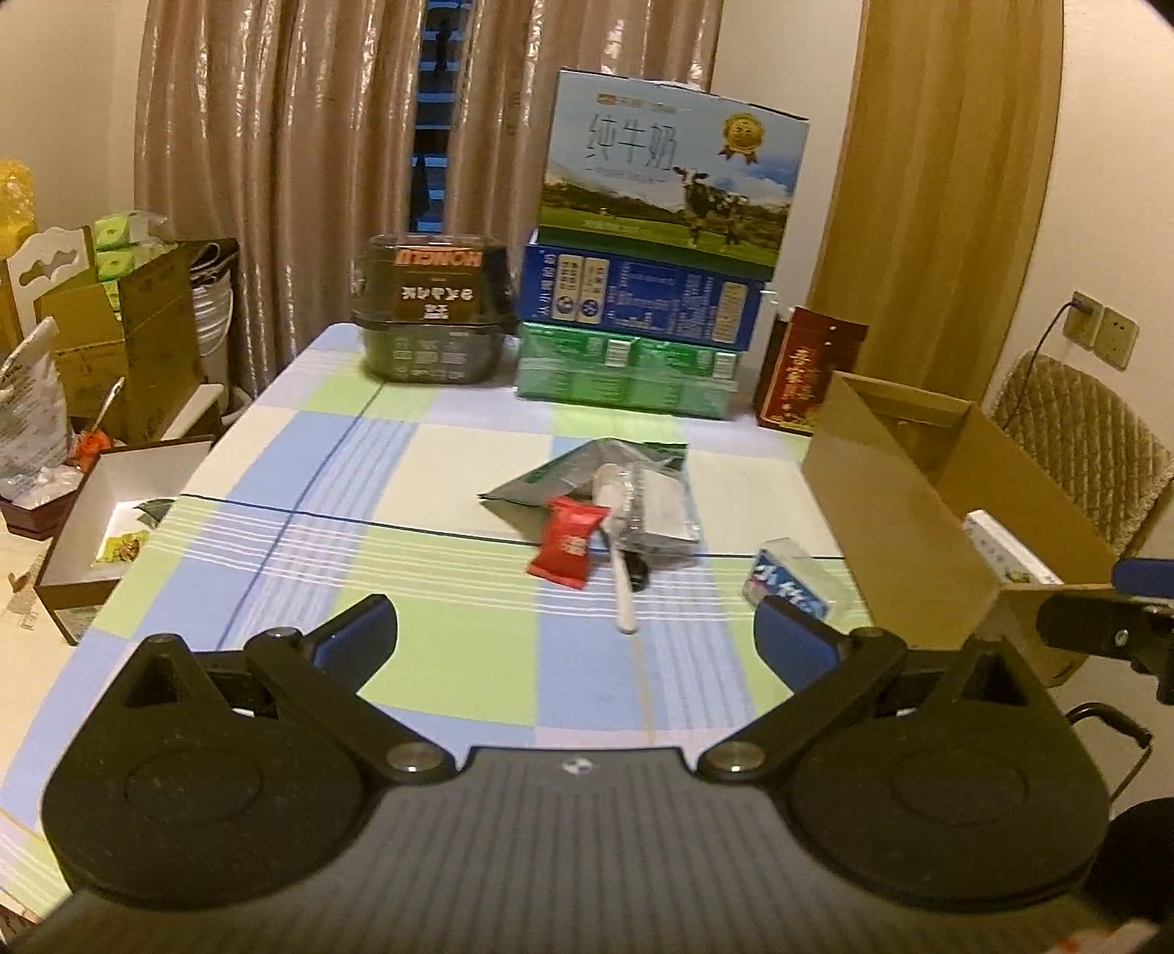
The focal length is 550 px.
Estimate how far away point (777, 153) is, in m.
0.484
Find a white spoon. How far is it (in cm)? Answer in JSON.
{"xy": [609, 488], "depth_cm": 43.6}
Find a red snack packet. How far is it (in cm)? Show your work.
Position in the image: (564, 561)
Opposite edges: (555, 582), (580, 502)
Span in the image = sqrt((580 - 555)^2 + (582 - 502)^2) = 84 px
Actual span: about 6.4 cm
Depth = focal length * actual span / span in the image = 550 * 6.4 / 84 = 41.9 cm
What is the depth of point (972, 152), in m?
0.635
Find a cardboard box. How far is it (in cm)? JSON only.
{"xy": [654, 170], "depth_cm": 50.4}
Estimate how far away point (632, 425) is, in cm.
62.4
